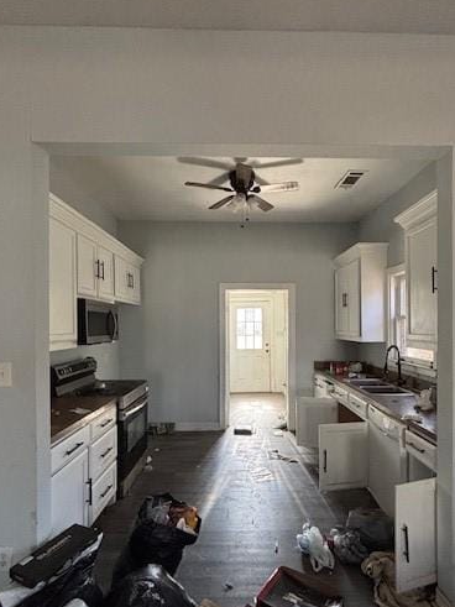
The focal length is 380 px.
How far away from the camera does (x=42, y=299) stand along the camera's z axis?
1798mm

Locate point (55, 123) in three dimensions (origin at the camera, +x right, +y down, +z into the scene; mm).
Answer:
(-765, -797, 1787)

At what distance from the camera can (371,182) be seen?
3731mm

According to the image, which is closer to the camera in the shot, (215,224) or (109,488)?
(109,488)

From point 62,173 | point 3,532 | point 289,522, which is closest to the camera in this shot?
point 3,532

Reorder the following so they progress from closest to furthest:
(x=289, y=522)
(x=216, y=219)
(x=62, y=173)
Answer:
(x=289, y=522) → (x=62, y=173) → (x=216, y=219)

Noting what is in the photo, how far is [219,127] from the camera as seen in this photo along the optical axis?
1781 millimetres

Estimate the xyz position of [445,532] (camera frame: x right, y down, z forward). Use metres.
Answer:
(1.05, 1.10, 1.72)

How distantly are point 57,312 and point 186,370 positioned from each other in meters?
2.74

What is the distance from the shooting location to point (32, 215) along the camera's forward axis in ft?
5.81

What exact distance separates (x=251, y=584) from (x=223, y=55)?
2682mm

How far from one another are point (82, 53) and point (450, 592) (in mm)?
2999

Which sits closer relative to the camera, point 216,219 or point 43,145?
point 43,145

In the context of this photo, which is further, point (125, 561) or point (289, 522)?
point (289, 522)

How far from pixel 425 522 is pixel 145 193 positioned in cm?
370

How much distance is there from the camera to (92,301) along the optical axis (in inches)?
135

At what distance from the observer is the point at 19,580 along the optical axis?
1443mm

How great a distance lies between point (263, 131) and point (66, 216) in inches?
65.1

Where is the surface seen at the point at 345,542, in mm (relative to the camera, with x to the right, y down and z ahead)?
(730, 1475, 2229)

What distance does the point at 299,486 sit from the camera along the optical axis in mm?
3256

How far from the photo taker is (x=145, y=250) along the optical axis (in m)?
5.23

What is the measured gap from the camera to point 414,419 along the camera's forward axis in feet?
7.50

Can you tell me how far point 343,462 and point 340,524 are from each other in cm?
61
